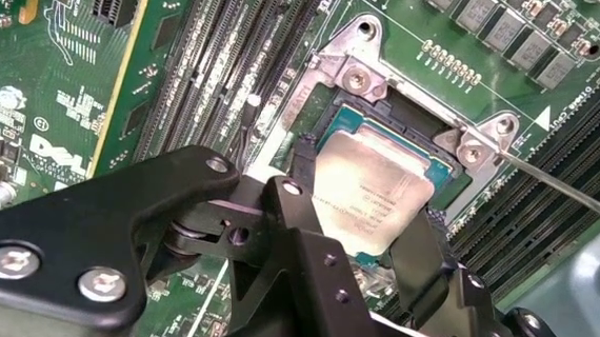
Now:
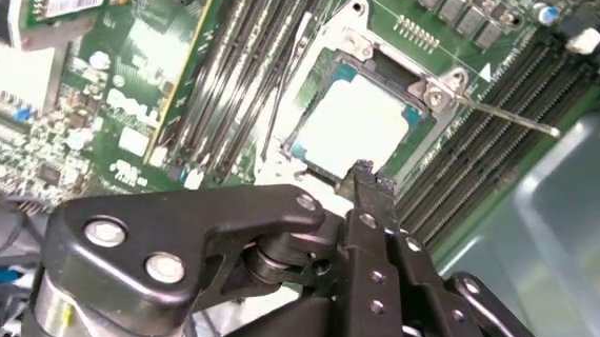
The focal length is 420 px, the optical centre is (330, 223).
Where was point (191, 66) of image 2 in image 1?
[123, 112]
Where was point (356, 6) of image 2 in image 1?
[363, 27]
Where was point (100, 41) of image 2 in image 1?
[9, 72]
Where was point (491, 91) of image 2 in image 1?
[548, 142]
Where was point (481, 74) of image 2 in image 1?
[537, 120]
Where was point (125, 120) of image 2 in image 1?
[56, 173]
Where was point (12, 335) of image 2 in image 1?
out of view
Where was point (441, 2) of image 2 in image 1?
[488, 22]
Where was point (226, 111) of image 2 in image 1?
hidden
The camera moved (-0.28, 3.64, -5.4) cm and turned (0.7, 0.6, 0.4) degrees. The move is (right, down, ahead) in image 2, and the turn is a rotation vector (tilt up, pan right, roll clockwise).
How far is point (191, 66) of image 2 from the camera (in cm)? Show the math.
Match in image 1: (123, 112)
Lens distortion: small
With the camera's turn undone = (123, 112) rotated by (-0.7, -0.6, -0.4) degrees = (117, 118)
Disparity in x = 117 - 191 = -74 px
Pixels from centre = 117 - 330 = -213 px
Depth = (focal length * move right - pixels from centre * move ahead) / disparity = (420 * (-0.28) - (-213) * (-5.4)) / (-74) = (-117.6 - 1150.2) / (-74) = -1267.8 / (-74) = 17.1 cm
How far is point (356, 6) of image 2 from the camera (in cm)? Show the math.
Match in image 1: (363, 27)
Lens distortion: small
With the camera's turn undone = (363, 27) rotated by (-0.7, -0.6, -0.4) degrees = (357, 33)
Disparity in y = 33 - 6 = 27 px
Pixels from centre = 33 - 223 = -190 px
Depth = (focal length * move down - pixels from centre * move ahead) / disparity = (420 * 3.64 - (-190) * (-5.4)) / 27 = (1528.8 - 1026) / 27 = 502.8 / 27 = 18.6 cm
